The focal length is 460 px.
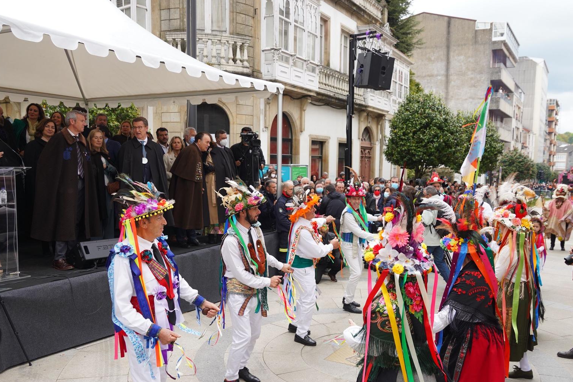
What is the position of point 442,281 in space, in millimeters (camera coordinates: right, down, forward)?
(3129, 1808, 9051)

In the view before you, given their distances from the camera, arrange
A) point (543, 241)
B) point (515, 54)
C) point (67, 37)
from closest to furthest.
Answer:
1. point (67, 37)
2. point (543, 241)
3. point (515, 54)

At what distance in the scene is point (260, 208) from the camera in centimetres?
943

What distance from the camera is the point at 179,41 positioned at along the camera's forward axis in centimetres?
1462

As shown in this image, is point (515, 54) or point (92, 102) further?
point (515, 54)

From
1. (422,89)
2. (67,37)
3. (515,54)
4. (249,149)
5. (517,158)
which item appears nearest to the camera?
(67,37)

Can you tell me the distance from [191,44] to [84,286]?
16.8 ft

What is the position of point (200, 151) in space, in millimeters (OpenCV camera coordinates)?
(-1444, -671, 7909)

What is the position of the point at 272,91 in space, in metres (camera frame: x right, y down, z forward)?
(-0.24, -1.80, 8.45)

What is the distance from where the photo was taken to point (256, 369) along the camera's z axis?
5.07 m

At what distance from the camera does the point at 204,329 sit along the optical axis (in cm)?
636

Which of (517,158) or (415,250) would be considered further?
(517,158)

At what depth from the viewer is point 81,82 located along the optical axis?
32.7ft

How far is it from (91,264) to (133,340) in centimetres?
329

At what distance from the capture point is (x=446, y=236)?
11.8 ft

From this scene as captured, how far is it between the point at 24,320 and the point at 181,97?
5.78m

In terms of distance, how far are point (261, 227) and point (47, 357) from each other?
4.97m

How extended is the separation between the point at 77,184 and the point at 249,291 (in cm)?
307

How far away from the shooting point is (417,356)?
2.88 meters

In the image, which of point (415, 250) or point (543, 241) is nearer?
point (415, 250)

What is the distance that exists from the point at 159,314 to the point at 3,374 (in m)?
2.57

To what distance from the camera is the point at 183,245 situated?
25.1ft

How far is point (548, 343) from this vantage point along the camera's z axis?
5.99 meters
